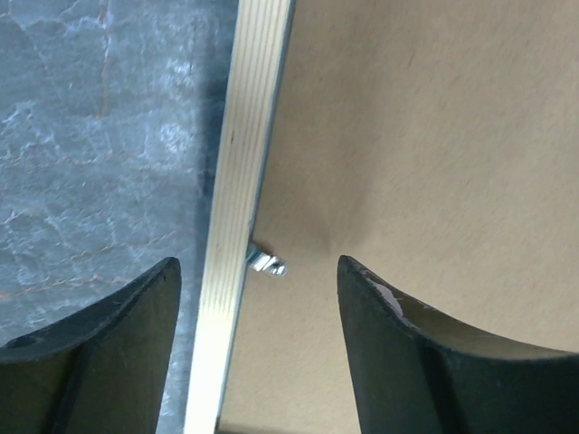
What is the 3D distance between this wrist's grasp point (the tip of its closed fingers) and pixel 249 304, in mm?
42

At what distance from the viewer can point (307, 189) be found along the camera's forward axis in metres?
0.158

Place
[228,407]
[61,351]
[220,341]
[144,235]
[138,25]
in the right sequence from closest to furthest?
[61,351] → [138,25] → [144,235] → [220,341] → [228,407]

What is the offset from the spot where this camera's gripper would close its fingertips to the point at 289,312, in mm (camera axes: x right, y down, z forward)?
(12, 26, 38)

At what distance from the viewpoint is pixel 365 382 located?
112 millimetres

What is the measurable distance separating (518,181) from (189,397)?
0.628ft

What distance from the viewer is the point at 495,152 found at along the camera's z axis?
0.154 meters

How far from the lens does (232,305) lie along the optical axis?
181 millimetres

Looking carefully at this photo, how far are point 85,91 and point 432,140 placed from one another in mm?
131

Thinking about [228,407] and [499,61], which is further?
[228,407]

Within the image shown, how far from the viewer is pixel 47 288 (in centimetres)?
17.8

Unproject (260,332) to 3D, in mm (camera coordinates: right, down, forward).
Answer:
(-15, 57, 192)

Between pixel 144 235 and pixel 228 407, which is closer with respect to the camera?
pixel 144 235

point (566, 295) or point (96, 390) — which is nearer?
point (96, 390)

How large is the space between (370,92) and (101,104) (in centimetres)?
9.9

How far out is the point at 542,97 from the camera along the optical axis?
0.477ft

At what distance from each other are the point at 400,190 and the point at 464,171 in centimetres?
2.5

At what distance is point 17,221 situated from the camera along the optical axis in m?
0.162

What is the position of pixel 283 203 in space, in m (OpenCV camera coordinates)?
(-0.003, -0.005, 0.161)

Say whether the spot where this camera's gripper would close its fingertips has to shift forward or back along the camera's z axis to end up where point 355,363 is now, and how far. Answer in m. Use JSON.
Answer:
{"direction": "back", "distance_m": 0.026}

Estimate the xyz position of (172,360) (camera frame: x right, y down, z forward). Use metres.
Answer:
(-0.062, 0.075, 0.200)

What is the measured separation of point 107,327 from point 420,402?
6.4 centimetres

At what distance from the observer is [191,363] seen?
0.202m

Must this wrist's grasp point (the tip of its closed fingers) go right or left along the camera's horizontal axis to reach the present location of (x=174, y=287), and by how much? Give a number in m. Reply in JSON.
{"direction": "left", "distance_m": 0.029}

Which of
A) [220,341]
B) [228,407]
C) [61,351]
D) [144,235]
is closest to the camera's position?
[61,351]

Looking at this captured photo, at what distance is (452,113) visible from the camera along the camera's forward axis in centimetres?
14.7

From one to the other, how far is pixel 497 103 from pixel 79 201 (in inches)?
6.58
